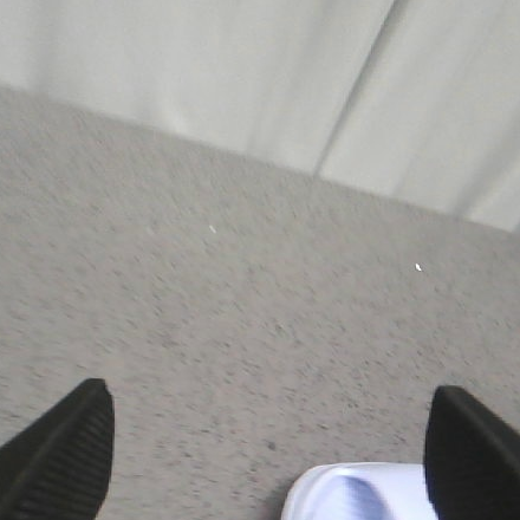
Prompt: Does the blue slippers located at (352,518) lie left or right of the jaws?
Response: Right, judging by the image.

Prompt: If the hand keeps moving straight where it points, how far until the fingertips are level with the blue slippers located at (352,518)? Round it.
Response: That'd be 10 cm.

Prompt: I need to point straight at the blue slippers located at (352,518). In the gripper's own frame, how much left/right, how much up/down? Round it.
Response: Shift 3 cm right and 12 cm down.

